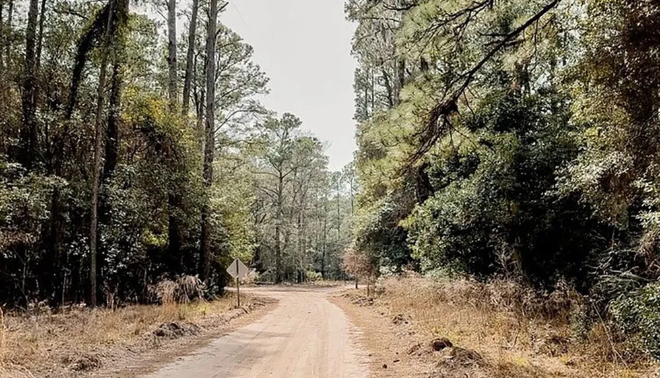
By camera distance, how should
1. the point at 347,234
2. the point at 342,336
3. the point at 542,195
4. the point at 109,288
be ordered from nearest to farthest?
the point at 342,336
the point at 542,195
the point at 109,288
the point at 347,234

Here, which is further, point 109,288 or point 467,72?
point 109,288

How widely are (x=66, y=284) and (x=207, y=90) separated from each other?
7.60 metres

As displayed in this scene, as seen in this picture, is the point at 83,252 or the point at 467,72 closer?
the point at 467,72

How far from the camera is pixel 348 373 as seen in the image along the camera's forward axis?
232 inches

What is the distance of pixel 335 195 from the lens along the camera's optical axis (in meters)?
60.0

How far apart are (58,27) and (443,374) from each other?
529 inches

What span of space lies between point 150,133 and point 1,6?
4.99m

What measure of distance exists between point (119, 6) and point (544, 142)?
11414 millimetres

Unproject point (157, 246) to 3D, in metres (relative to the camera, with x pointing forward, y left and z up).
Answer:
(15.51, 5.95, -1.98)

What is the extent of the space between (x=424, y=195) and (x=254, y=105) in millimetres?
13167

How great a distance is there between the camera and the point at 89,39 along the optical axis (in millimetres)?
11836

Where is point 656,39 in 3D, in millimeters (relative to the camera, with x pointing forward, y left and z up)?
(4551, -3299, 1508)

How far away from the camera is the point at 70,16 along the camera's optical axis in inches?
509

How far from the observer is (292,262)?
40.0 m

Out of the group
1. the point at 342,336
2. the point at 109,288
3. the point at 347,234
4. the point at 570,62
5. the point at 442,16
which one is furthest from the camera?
the point at 347,234

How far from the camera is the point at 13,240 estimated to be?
450 inches

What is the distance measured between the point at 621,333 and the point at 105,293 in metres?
12.1

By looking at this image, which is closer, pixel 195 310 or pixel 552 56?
pixel 552 56

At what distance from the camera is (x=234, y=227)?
19391mm

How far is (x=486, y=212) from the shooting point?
37.8 feet

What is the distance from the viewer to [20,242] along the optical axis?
11680 millimetres

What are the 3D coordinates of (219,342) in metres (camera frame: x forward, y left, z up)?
(8.34, 2.05, -2.84)
